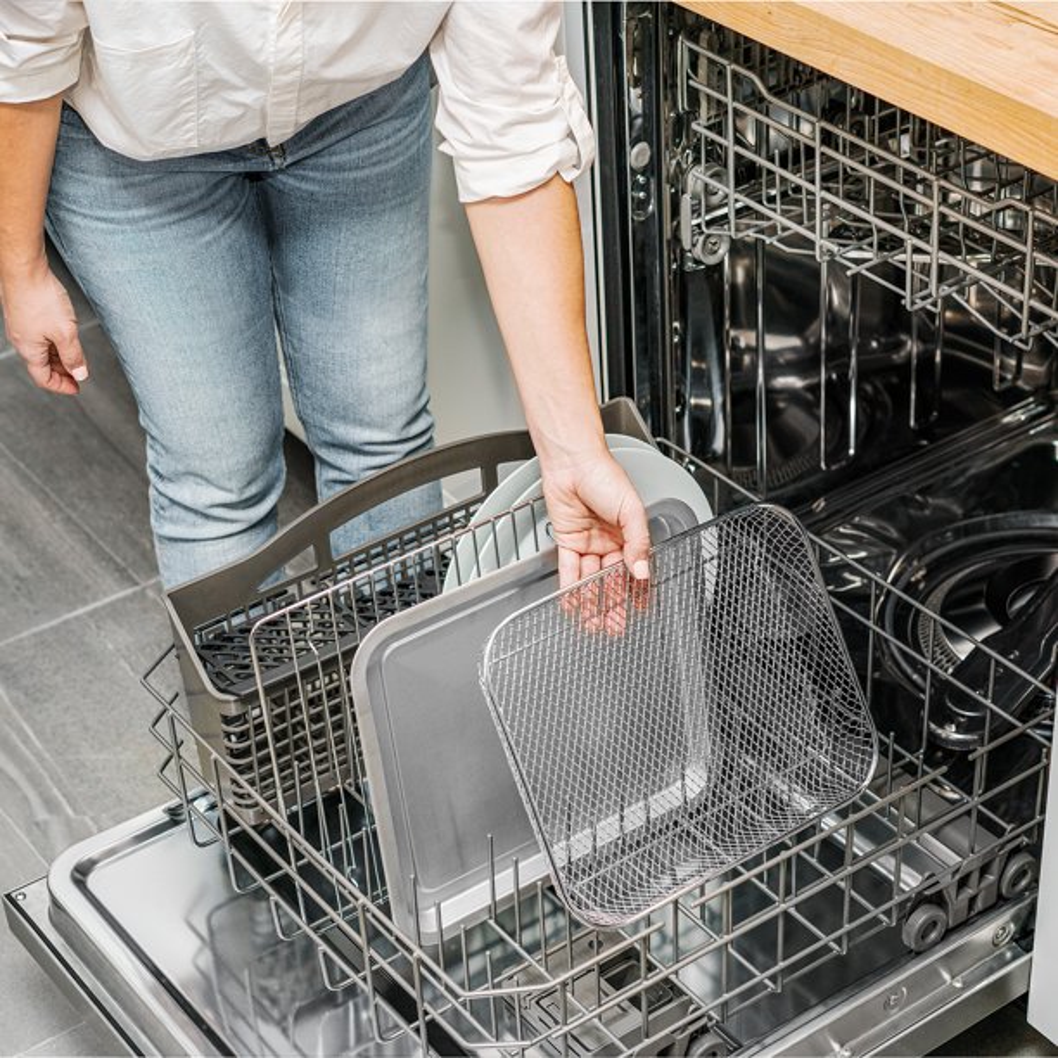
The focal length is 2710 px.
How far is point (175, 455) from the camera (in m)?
2.314
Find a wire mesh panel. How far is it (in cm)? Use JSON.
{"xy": [678, 713], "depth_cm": 215.1}
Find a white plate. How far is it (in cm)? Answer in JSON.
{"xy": [503, 529], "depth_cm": 215.8}
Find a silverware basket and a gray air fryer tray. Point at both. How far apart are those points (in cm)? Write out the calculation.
Silverware basket: pixel (318, 626), depth ~ 215.9 cm
Gray air fryer tray: pixel (452, 745), depth ~ 210.1 cm
Offset across the image ~ 14.1 cm
Depth offset = 215.9 - 210.1 = 5.8 cm
Straight-line distance = sqrt(offset across the image**2 + depth offset**2) = sqrt(14.1**2 + 5.8**2) = 15.2 cm
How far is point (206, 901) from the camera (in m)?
2.281
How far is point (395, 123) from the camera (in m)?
2.244
